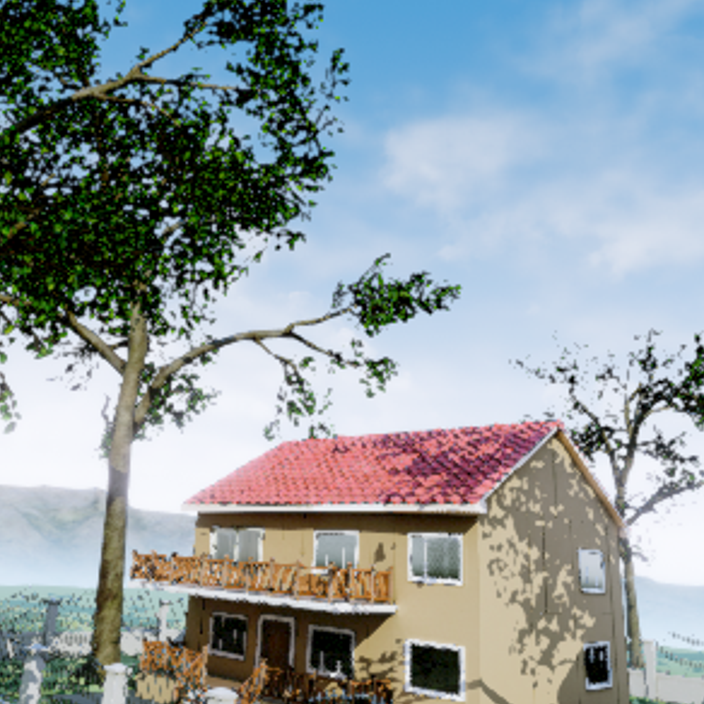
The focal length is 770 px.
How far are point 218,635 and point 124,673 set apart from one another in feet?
43.9

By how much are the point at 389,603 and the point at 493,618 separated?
10.5 feet

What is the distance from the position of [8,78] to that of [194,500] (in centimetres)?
1838

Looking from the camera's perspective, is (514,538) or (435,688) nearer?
(435,688)

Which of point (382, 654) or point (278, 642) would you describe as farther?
point (278, 642)

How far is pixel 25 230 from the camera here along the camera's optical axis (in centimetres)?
2257

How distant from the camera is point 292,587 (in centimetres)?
2380

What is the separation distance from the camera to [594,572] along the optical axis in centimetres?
2906

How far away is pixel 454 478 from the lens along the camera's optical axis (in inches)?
1002

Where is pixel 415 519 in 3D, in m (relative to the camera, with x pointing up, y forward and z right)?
(-5.09, 25.03, 1.89)

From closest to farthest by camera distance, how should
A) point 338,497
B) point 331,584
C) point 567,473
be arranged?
point 331,584, point 338,497, point 567,473

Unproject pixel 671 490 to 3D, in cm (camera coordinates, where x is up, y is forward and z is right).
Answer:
(-832, 5077, 1973)

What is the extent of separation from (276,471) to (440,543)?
371 inches

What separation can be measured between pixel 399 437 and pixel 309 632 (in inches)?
328

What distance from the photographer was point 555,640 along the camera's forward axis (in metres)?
26.1

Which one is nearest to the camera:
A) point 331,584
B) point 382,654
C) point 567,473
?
point 331,584

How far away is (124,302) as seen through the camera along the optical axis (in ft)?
60.1

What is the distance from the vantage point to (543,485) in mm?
27071

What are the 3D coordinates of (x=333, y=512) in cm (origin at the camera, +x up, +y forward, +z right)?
(-533, 2716, -73)

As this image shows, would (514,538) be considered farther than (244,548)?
No

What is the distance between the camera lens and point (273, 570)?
24.5 m

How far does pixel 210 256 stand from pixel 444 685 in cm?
1392

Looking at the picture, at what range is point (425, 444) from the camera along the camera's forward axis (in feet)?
96.6
